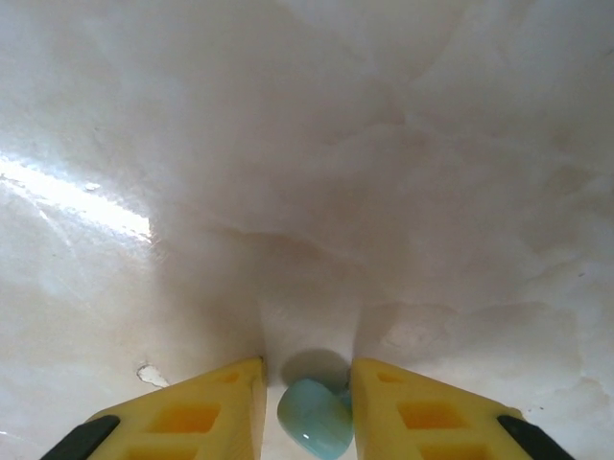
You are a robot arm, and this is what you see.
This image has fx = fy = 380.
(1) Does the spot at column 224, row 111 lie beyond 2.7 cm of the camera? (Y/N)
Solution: Y.
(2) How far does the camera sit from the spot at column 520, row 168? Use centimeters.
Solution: 7.3 cm.
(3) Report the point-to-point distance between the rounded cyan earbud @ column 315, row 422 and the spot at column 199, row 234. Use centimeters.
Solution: 5.3 cm.
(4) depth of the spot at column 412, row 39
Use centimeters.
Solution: 6.1 cm.
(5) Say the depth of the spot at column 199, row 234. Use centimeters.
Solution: 7.3 cm.
